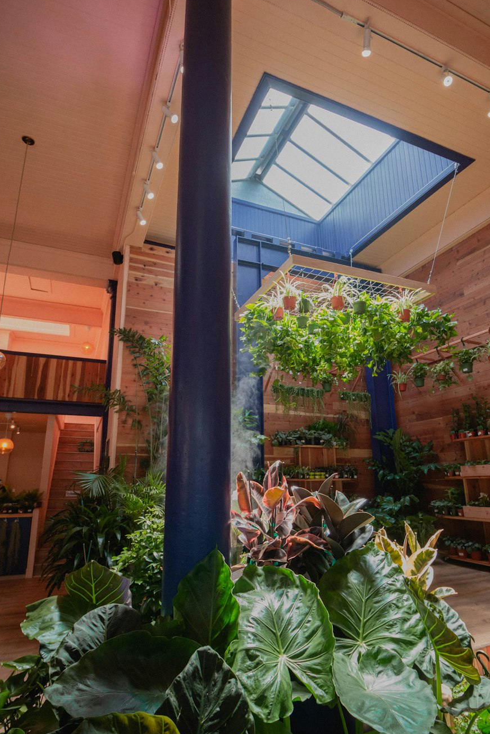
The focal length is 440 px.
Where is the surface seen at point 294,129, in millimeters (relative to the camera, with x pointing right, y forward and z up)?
(785, 6977, 3753)

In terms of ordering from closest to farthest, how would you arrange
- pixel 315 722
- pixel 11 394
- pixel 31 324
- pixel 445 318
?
pixel 315 722 < pixel 445 318 < pixel 11 394 < pixel 31 324

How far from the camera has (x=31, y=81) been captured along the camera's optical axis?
4.70 m

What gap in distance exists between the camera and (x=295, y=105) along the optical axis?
655cm

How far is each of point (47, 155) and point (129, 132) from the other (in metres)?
1.17

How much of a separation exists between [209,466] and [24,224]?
6.82 m

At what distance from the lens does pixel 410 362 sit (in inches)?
192

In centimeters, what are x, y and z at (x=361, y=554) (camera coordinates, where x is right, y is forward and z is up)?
(36, 134, -58)

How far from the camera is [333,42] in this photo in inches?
175

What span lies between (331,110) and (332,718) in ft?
18.9

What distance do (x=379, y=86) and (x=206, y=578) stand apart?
5528 millimetres

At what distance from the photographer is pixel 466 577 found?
200 inches

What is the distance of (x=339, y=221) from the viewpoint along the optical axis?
27.7 ft

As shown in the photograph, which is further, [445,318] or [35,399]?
[35,399]

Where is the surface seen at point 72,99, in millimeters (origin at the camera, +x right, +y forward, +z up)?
(-1886, 4892, 2924)

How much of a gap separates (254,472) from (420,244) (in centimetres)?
500

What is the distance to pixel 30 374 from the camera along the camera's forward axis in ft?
27.0

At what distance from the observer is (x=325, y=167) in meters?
7.73

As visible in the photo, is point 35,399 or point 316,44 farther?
point 35,399

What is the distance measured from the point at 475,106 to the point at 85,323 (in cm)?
876

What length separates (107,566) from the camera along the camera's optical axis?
3842 millimetres

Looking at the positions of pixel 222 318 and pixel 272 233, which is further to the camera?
pixel 272 233

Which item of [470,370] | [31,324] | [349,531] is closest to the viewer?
[349,531]
